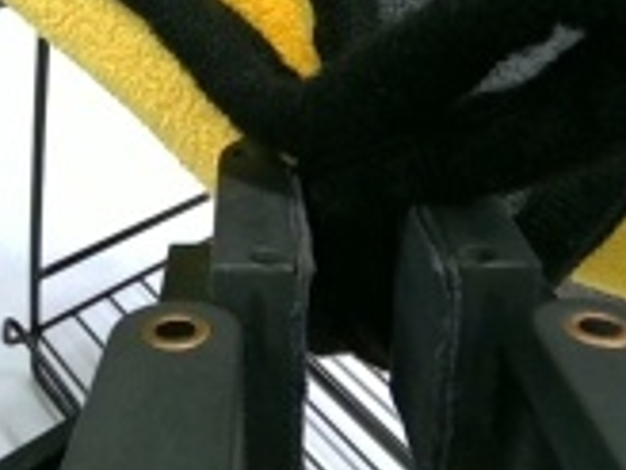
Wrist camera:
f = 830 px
the cloth at (448, 13) camera depth (m) = 0.083
